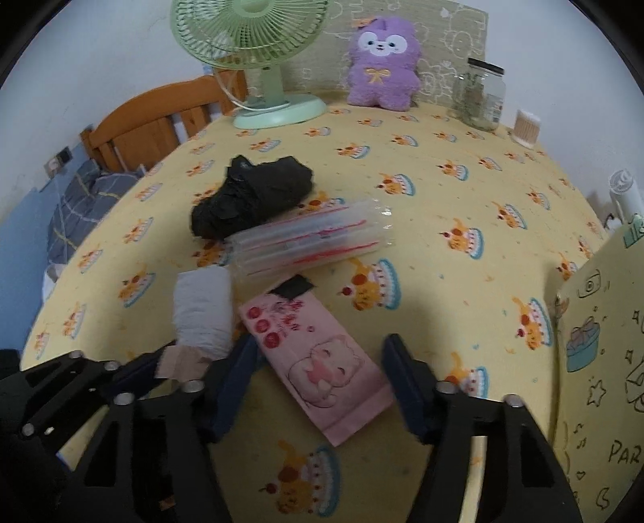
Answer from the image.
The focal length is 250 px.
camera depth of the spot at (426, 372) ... 83 mm
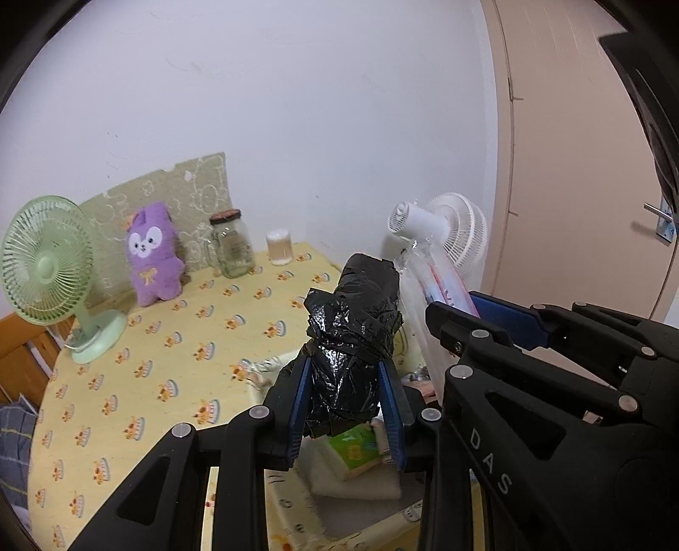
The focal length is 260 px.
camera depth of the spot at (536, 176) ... 721 mm
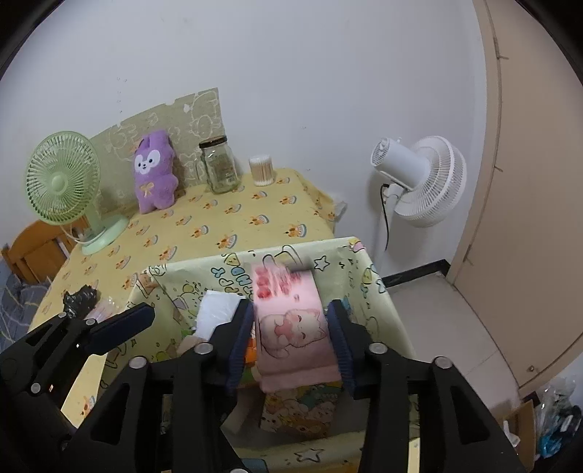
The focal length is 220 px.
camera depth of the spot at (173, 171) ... 576 mm
